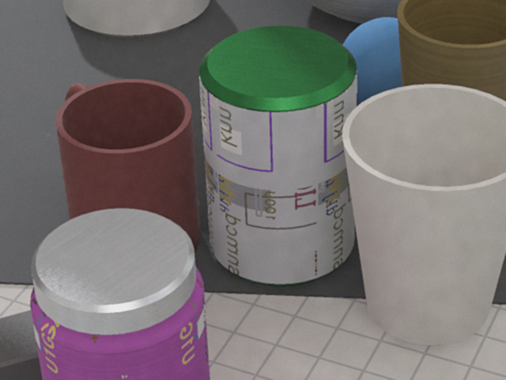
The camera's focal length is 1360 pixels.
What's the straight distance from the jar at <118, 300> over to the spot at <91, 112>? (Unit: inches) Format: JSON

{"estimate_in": 7.7}

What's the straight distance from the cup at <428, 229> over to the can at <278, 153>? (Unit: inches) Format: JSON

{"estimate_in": 3.2}

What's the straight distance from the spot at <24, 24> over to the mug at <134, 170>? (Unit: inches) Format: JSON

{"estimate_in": 11.4}

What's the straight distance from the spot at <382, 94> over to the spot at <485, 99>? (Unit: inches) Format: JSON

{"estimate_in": 1.9}

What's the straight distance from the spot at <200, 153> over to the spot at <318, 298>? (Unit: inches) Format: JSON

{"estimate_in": 5.5}

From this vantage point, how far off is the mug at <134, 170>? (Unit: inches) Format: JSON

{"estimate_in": 25.2}

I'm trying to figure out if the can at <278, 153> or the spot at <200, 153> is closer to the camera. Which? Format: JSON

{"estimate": "can at <278, 153>"}

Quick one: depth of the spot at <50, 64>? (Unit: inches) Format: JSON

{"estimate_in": 33.6}

